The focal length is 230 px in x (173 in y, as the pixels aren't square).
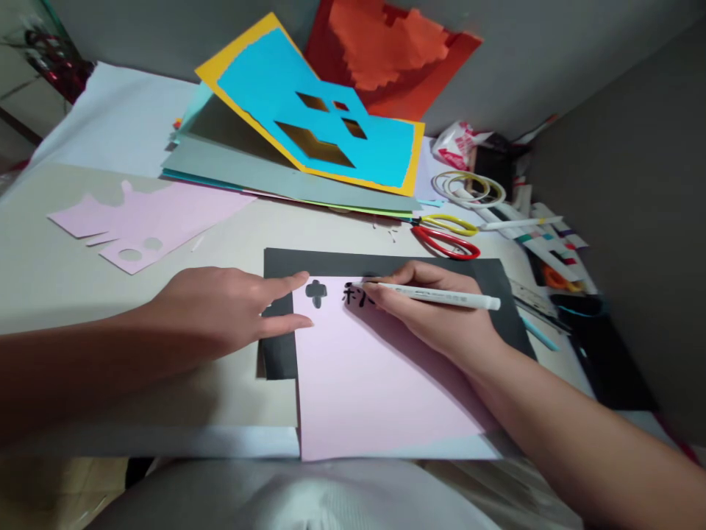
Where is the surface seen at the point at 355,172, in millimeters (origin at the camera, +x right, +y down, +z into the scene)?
(2, -160, 309)

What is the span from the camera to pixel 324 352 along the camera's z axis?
7.92 inches

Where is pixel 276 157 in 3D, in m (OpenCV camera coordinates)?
(-0.096, -0.182, 0.277)

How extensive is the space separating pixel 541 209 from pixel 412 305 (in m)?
0.413

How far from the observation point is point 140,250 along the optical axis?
174 mm

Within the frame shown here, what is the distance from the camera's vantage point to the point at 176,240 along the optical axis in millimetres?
190

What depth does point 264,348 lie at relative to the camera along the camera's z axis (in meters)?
0.178

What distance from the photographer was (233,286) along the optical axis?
0.136 m

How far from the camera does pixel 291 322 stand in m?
0.188

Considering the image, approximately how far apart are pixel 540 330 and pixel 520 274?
97mm

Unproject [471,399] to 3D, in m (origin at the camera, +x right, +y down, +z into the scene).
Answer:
(0.106, 0.164, 0.240)

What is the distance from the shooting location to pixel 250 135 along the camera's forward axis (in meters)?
0.279

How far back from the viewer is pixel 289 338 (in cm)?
19.7

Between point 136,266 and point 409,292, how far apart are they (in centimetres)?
24.2

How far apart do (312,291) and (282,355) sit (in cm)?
8.0

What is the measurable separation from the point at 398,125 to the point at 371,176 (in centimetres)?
15.9

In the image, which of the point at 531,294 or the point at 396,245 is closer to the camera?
the point at 396,245

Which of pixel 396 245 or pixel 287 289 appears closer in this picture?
pixel 287 289

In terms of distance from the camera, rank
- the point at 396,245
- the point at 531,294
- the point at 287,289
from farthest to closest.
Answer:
the point at 531,294
the point at 396,245
the point at 287,289

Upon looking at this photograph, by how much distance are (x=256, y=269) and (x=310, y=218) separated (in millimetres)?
104

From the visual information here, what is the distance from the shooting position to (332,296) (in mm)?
233

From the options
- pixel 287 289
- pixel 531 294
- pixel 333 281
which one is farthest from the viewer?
pixel 531 294
